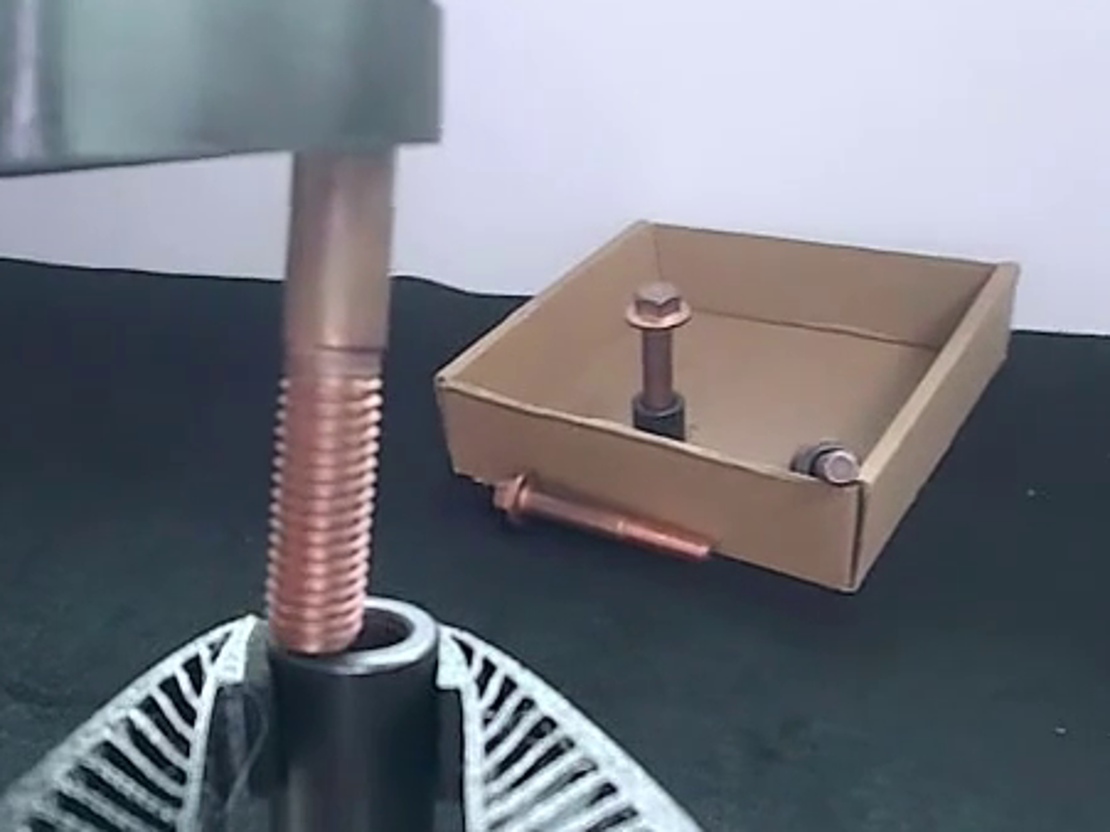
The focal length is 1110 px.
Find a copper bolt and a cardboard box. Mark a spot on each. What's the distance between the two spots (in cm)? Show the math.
Copper bolt: pixel (515, 496), depth ≈ 41.4 cm
Cardboard box: pixel (865, 348), depth ≈ 49.1 cm
Gap across the image ≈ 17.4 cm
Depth gap = 49.1 − 41.4 = 7.7 cm
Straight-line distance = √(gap across the image² + depth gap²) = √(17.4² + 7.7²) = 19.0 cm
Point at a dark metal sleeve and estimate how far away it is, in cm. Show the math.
Location: (355, 727)
Edges: (276, 776), (436, 776)
Apparent size = 436 − 276 = 160 px
True size ≈ 1.8 cm
Distance from the camera = focal length × true size ÷ apparent size = 1110 × 1.8 ÷ 160 = 12.5 cm
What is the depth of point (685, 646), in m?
0.341
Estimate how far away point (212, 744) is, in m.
0.113
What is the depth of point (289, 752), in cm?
12.6
